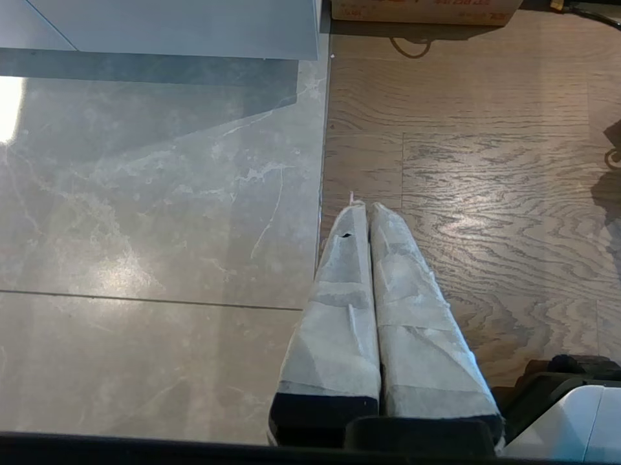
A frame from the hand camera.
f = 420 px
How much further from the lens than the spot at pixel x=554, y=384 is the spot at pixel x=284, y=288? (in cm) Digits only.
25
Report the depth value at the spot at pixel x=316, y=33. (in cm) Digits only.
55
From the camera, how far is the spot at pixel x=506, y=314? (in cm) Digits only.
63
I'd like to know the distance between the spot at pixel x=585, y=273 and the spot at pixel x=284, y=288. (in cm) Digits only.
47
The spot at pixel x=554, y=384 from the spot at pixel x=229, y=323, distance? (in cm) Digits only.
44
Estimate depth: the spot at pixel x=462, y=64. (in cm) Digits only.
71
